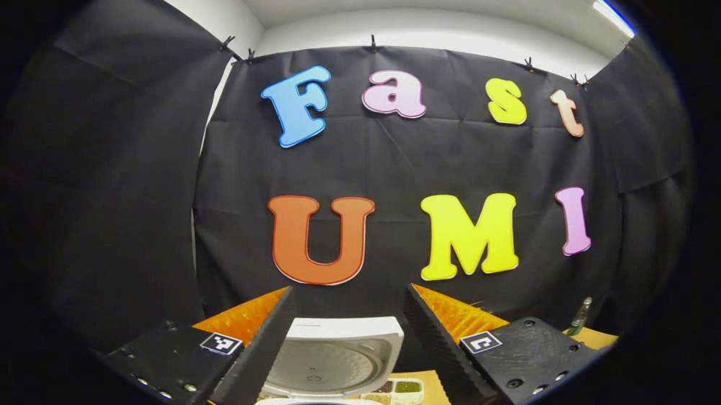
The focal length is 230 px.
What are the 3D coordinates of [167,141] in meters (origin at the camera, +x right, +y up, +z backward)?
(-0.571, 0.194, -0.473)

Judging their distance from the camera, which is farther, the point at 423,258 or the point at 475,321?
the point at 423,258

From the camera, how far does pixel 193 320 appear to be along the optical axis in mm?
477

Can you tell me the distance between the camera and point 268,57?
2.448 feet

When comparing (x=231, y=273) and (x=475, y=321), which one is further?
(x=231, y=273)

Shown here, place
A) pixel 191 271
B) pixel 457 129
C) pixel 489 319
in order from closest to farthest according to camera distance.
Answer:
pixel 489 319
pixel 191 271
pixel 457 129

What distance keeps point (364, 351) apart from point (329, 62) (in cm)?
97.5

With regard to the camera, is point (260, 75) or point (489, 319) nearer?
point (489, 319)

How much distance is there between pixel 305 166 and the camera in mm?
669

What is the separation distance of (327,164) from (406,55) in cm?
60.2

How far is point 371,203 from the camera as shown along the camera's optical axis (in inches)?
25.10

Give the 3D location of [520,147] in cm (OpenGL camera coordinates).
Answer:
(55.9, 20.6, -63.8)

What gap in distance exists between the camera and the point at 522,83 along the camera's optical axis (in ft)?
2.158

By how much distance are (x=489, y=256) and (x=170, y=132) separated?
40.98 inches

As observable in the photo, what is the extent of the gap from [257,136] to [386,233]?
53.9 centimetres

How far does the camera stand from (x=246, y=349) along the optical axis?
0.066 meters

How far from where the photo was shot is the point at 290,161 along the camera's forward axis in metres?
0.673

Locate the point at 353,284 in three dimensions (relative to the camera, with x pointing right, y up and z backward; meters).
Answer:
(-0.018, -0.250, -0.584)

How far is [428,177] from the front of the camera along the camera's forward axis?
2.126 feet

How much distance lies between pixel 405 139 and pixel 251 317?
67.2cm

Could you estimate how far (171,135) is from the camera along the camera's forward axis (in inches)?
19.08

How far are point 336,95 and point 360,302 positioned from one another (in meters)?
0.745

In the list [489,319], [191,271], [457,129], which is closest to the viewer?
[489,319]
